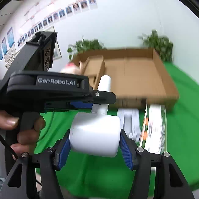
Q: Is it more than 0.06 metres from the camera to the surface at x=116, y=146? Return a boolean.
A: True
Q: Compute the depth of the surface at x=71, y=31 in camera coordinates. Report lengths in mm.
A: 1141 millimetres, roughly.
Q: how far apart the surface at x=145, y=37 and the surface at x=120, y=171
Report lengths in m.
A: Estimated: 1.405 metres.
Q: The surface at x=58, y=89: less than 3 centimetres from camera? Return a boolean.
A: False
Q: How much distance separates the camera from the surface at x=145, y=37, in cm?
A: About 96.0 centimetres.
